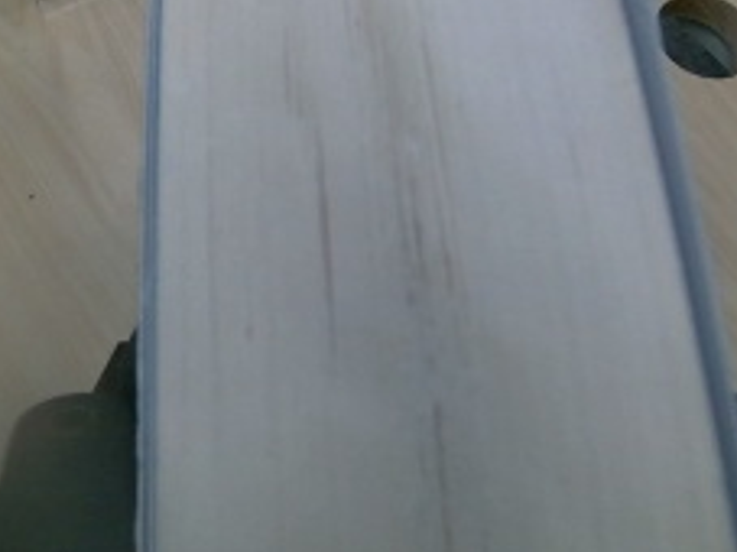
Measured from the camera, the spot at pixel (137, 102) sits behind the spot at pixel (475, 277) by 243 mm.
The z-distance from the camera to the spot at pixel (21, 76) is 308 mm.
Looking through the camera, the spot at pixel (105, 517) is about 61 mm away.
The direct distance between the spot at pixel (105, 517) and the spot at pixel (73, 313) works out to 238 mm.
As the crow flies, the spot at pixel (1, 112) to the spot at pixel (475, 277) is 301 mm.
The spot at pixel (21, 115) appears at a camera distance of 302 mm.
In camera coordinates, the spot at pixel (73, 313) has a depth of 278 mm.
